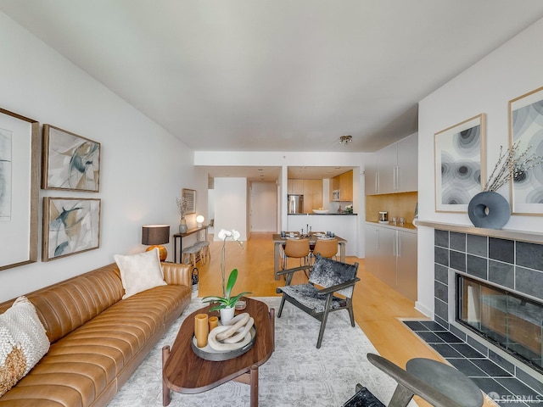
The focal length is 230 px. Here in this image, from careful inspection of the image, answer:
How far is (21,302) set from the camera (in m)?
1.43

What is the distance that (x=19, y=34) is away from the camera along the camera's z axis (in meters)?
1.65

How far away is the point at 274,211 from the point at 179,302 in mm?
7846

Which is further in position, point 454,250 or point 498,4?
point 454,250

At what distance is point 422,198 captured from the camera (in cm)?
282

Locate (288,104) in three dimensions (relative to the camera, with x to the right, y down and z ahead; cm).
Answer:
(21, -125, 287)

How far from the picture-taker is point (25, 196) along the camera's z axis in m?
1.70

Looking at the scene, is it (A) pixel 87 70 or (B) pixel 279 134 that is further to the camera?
(B) pixel 279 134

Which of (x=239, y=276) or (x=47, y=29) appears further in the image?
(x=239, y=276)

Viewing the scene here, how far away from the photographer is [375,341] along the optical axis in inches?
89.9

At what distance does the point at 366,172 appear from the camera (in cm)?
528

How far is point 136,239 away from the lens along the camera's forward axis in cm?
310

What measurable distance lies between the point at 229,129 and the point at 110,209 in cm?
213

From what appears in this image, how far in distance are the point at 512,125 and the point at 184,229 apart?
4562 mm

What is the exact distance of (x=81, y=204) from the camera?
7.22 feet

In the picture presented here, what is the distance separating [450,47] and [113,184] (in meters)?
3.56

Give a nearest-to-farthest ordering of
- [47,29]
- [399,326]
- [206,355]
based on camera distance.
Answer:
[206,355]
[47,29]
[399,326]

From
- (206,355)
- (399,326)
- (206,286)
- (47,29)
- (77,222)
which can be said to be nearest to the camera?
(206,355)

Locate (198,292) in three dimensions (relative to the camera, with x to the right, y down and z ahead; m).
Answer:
(-1.12, 1.37, 3.52)

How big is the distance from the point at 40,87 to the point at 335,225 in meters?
5.52

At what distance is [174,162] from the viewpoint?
4344 millimetres

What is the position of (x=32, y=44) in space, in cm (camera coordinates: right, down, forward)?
(-184, -122, 175)

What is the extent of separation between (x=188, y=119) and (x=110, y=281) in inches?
94.8
